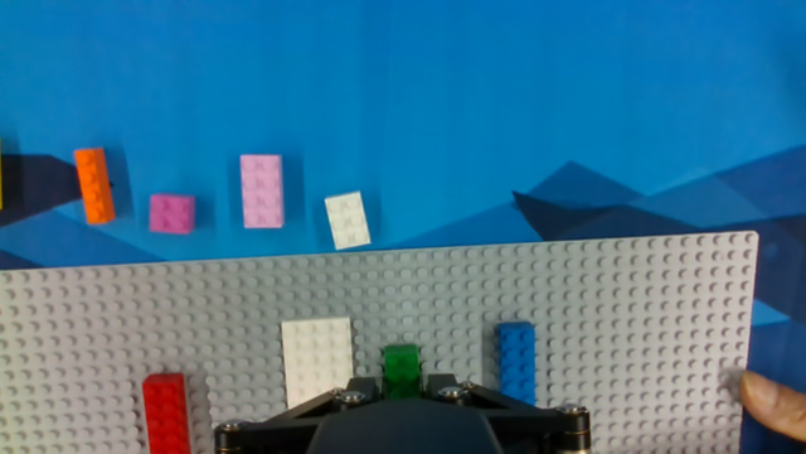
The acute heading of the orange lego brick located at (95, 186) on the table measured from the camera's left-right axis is 85°.
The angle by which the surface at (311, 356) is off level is 2°.
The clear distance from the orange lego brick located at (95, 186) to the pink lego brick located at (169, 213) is 1.8 cm.
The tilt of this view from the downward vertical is 12°.
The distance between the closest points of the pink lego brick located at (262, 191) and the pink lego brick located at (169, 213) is 2.3 cm.
